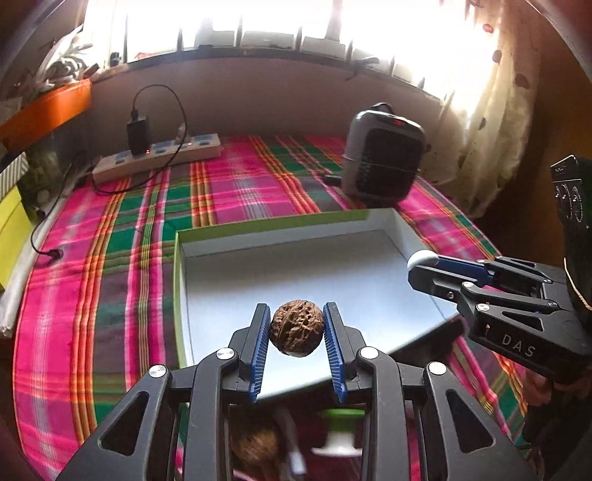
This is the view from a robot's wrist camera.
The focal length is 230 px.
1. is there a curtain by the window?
Yes, a light patterned curtain hangs on the right side of the window.
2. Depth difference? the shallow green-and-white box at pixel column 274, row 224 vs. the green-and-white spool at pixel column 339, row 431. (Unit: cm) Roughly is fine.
11
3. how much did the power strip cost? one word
Unknown
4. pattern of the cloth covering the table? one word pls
Plaid
